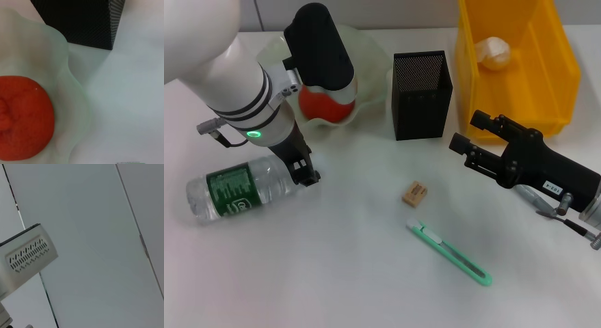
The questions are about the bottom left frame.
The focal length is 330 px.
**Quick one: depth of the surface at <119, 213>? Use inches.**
about 26.5 in

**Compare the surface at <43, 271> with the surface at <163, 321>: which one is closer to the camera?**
the surface at <163, 321>

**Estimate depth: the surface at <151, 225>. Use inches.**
about 24.5 in

